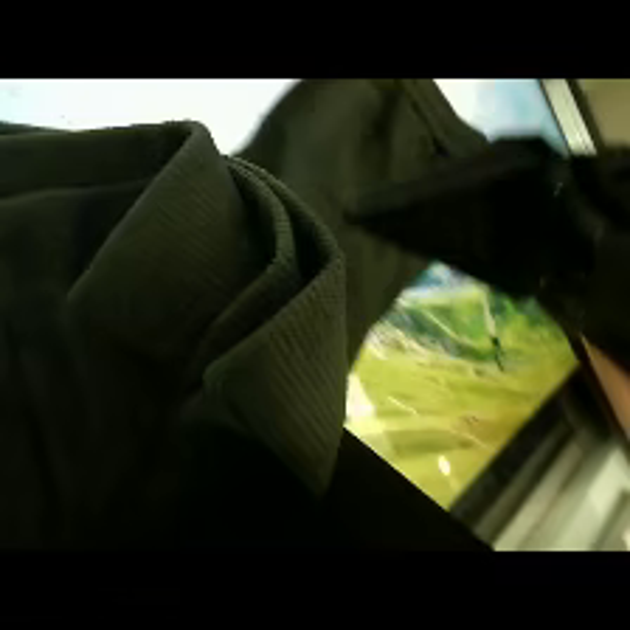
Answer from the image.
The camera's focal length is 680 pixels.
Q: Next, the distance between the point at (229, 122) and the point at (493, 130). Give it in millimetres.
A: 419
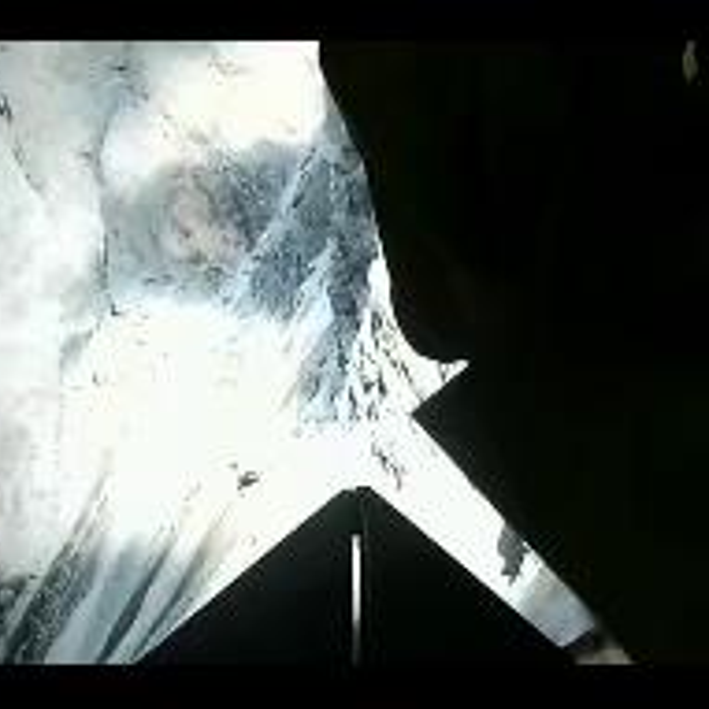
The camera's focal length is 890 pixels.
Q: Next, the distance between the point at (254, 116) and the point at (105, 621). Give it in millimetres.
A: 294
